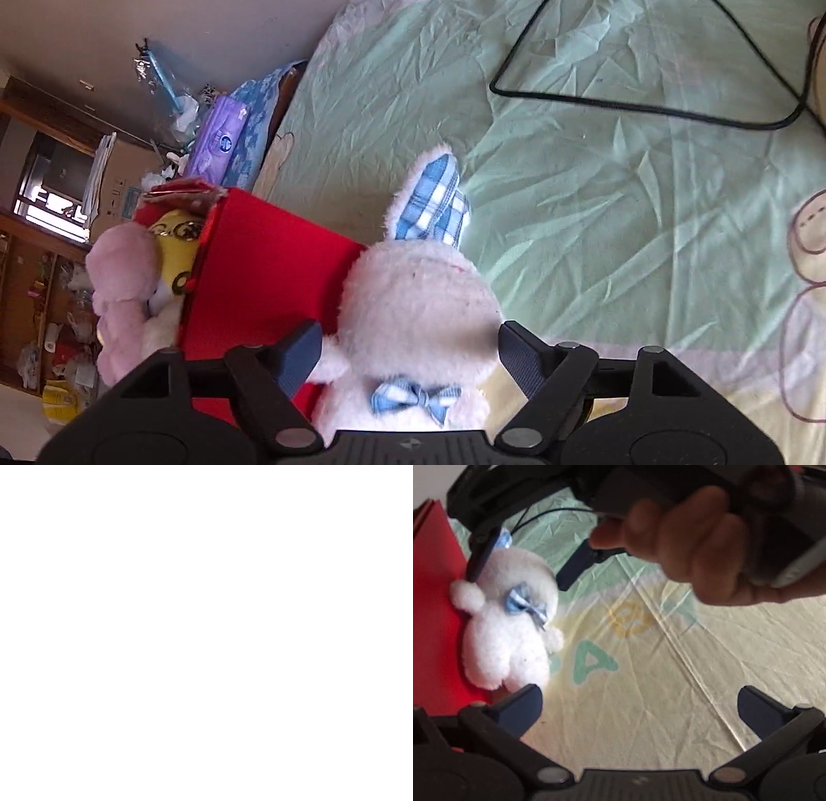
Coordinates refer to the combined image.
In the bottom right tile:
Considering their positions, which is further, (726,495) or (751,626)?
(751,626)

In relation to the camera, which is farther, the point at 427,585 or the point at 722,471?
the point at 427,585

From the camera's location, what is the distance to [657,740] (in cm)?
18.8

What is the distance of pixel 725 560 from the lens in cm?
9.3

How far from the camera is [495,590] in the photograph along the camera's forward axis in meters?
0.21

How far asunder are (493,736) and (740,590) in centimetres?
10.3

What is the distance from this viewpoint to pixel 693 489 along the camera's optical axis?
96mm

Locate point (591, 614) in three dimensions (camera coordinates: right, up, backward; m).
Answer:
(-0.025, 0.016, -0.266)

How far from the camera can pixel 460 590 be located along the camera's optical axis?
7.41 inches

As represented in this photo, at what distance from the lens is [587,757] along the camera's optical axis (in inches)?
7.32

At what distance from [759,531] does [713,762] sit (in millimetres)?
145

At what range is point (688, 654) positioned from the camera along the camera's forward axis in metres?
0.23

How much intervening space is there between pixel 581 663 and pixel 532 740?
7.2 centimetres

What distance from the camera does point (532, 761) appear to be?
69 mm

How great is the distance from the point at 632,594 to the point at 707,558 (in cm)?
18.0

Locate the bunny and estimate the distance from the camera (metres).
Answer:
(508, 624), 0.202 metres

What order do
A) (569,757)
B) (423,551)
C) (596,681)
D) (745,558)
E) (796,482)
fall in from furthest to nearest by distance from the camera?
(596,681) > (569,757) > (423,551) > (745,558) > (796,482)

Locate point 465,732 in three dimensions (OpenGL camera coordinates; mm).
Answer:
(-50, -32, -84)
